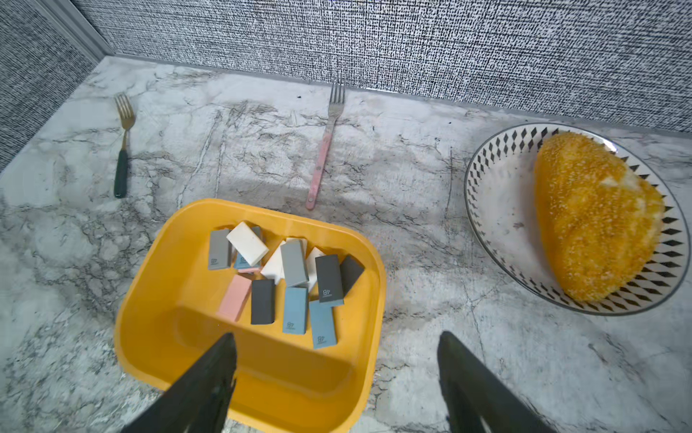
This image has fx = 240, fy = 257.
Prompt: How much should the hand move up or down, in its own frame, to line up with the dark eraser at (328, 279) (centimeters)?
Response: 8.9 down

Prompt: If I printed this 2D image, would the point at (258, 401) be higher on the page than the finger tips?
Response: no

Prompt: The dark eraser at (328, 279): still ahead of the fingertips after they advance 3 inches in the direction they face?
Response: yes

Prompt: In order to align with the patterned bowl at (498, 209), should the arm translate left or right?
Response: right

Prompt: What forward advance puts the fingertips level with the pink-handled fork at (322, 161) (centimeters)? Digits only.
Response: 28.5

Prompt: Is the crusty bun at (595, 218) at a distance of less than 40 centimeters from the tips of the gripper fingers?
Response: yes

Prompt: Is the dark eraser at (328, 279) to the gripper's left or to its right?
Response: left

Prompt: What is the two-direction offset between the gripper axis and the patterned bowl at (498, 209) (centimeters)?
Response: 19.5 right and 4.4 down

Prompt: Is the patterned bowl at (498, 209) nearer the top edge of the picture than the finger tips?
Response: yes

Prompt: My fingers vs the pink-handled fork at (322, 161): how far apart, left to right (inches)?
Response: 1.0 left

